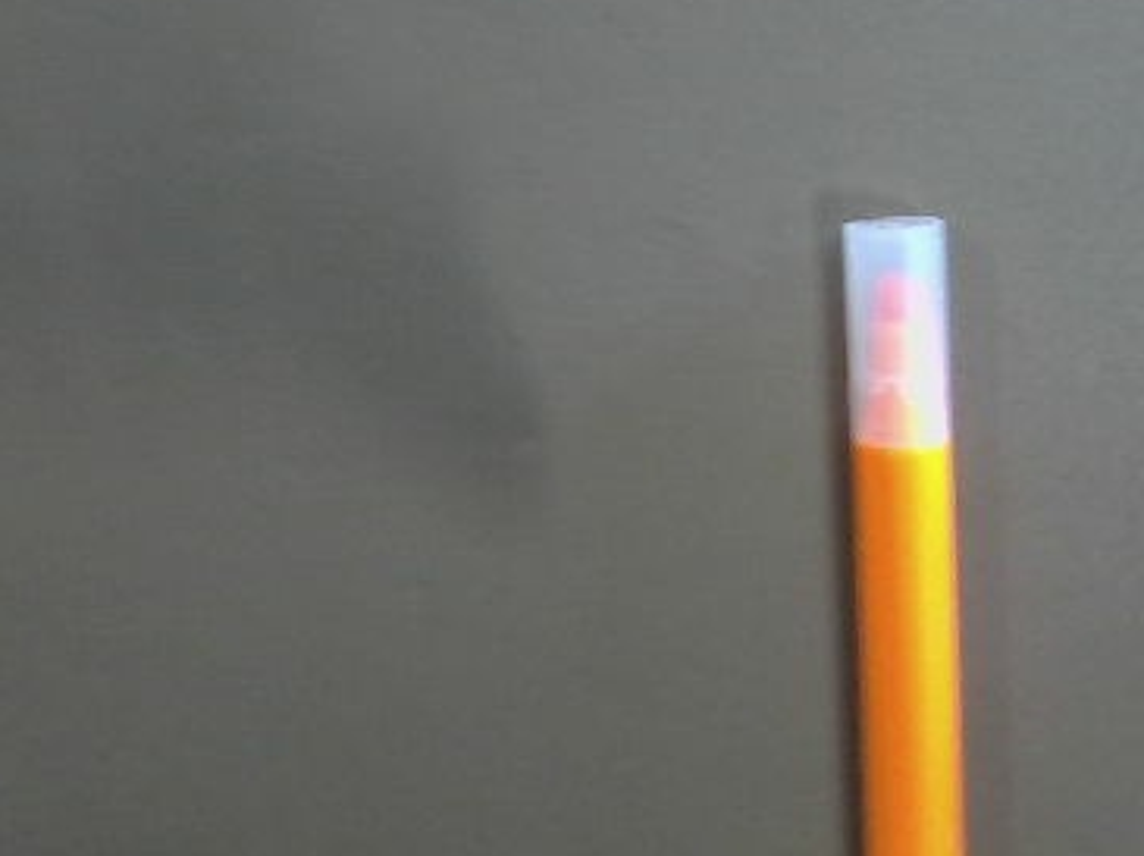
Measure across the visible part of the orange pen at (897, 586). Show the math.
Real size ≈ 1.7 cm
Edge pixels: (857, 588), (958, 585)
Size in pixels = √((958 - 857)² + (588 - 585)²) = 101 px
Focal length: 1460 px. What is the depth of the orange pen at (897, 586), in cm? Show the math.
Distance = focal length × real size / size in pixels = 1460 × 1.7 / 101 = 24.6 cm
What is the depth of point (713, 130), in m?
0.241
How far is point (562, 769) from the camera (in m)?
0.249
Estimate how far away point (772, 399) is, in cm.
24.6
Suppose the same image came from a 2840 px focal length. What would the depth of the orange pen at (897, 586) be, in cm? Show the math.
Distance = focal length × real size / size in pixels = 2840 × 1.7 / 101 = 47.8 cm
